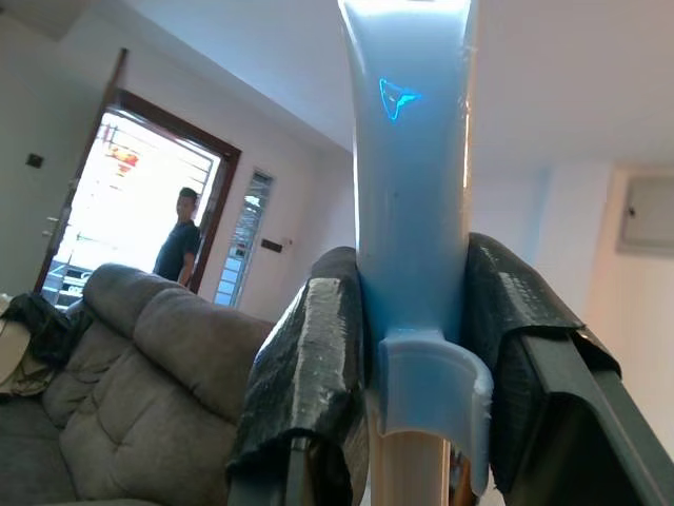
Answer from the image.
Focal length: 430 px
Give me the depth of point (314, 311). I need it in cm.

6.2

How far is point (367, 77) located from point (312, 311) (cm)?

4.3

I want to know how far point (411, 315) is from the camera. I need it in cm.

7.5

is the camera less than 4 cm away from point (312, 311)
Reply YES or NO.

NO

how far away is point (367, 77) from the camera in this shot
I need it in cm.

7.6

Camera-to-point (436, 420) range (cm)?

7.0

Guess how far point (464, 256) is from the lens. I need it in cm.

7.7

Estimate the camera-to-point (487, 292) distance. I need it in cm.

6.8

